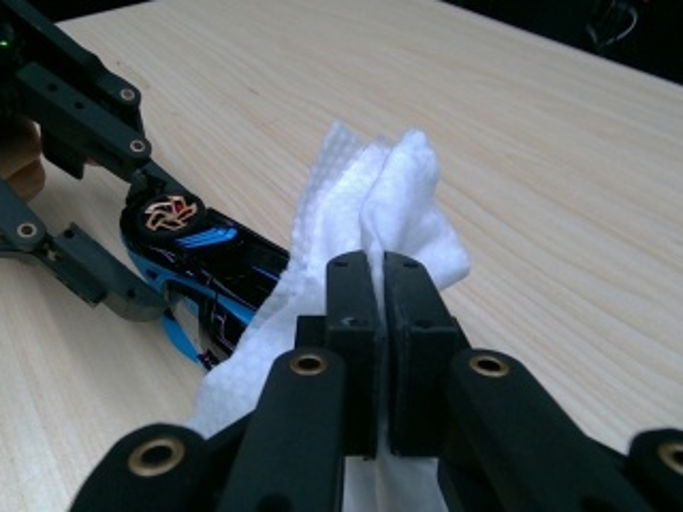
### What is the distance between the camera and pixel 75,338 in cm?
18.6

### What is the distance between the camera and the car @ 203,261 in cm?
14.4

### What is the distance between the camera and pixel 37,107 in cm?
16.7

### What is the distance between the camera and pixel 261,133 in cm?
29.7

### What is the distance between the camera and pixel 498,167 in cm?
27.8

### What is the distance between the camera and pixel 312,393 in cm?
6.0

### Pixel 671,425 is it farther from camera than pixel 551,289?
No

